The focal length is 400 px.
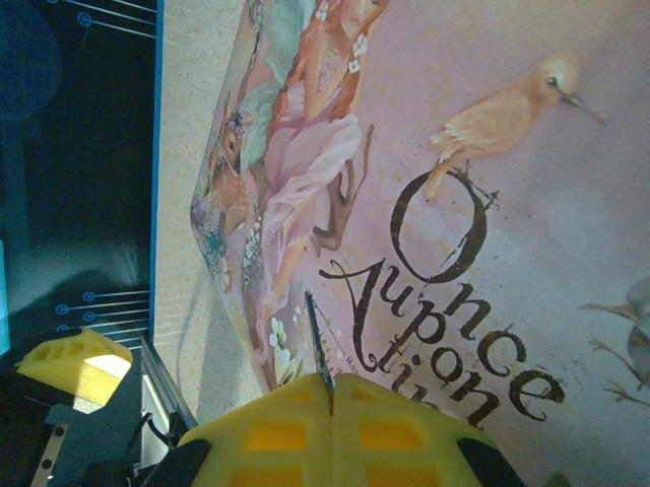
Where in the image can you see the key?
[317, 340]

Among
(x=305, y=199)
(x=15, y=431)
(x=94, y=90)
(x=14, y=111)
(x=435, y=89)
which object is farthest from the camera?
(x=94, y=90)

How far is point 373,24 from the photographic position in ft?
0.342

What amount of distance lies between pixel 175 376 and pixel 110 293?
221 millimetres

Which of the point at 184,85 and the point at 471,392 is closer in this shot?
the point at 471,392

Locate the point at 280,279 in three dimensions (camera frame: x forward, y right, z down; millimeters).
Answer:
(149, -17, 12)

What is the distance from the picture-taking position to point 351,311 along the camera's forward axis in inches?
4.59

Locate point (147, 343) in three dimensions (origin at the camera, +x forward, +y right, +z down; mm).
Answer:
(721, -326, 175)

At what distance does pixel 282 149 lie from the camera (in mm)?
144

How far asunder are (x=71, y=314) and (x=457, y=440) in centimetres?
75.2

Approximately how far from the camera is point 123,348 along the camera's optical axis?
0.781ft

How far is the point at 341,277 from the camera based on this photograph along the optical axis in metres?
0.120

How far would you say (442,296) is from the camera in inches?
3.55

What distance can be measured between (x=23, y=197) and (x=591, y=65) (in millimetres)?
719

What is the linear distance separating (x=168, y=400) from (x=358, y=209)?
60.6cm

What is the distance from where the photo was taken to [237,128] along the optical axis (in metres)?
0.174

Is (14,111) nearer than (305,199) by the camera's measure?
No

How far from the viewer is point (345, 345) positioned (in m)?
0.120
